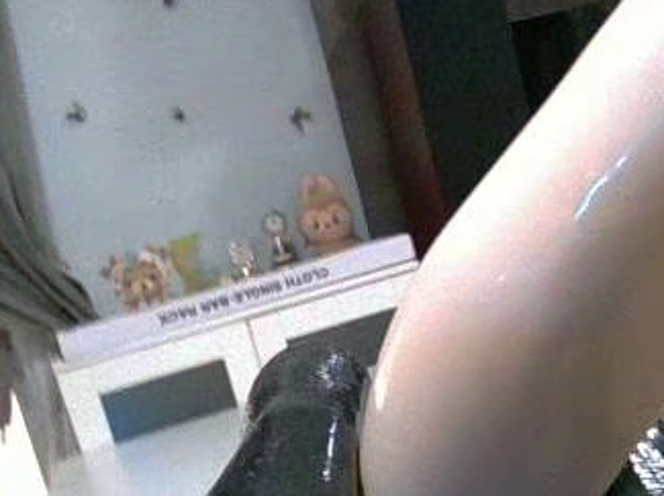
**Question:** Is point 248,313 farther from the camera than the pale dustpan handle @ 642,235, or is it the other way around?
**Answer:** point 248,313

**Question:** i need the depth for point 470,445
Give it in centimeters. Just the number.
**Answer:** 5.9

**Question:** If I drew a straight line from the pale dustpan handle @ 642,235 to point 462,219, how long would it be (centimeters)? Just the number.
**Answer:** 1.5

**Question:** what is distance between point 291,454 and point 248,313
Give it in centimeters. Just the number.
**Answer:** 123.7

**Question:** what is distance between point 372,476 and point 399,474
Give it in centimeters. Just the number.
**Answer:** 0.3

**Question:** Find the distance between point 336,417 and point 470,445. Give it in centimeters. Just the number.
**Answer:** 1.7

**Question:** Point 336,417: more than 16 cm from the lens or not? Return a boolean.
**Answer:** False

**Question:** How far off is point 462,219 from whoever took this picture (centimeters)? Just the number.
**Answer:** 6.6

